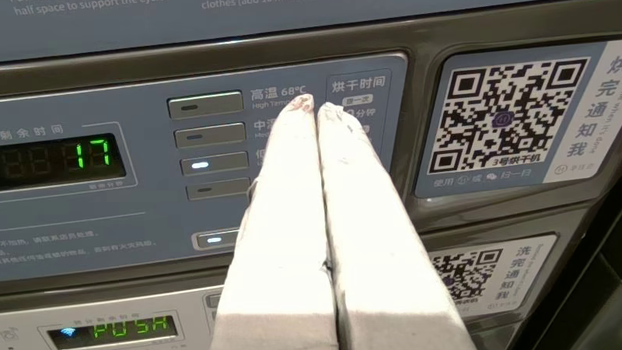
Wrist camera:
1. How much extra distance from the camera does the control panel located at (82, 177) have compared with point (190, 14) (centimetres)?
4.6 cm.
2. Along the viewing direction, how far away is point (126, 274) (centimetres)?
30.2 cm.
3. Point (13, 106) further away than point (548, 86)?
No.
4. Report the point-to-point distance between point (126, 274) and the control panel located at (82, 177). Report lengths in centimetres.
8.4 cm.
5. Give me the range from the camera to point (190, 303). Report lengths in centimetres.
33.5 cm.
